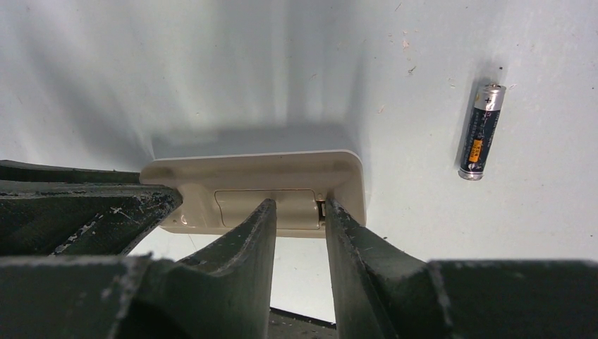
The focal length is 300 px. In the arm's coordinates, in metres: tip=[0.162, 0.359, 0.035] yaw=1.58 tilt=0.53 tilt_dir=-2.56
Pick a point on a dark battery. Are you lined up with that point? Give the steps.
Dark battery: at (491, 92)
Spot straight below the gripper: (302, 202)
Gap right in the picture ≈ 0.075 m
Gap up in the picture ≈ 0.056 m
Picture right, in the arm's axes = (cos(yaw), sin(yaw)) = (cos(1.58), sin(1.58)) = (-0.009, 1.000)
Picture up, in the arm's axes = (-sin(yaw), cos(yaw)) = (-1.000, -0.009)
Move = gap right × picture right + gap up × picture up = 0.075 × (-0.009, 1.000) + 0.056 × (-1.000, -0.009) = (-0.057, 0.074) m
Goal = tip + move = (0.162, 0.359) + (-0.057, 0.074) = (0.105, 0.433) m
Length of the move = √((-0.057)² + 0.074²) = 0.093 m
Lined up (within 0.02 m)? 0.093 ≥ 0.02, so no
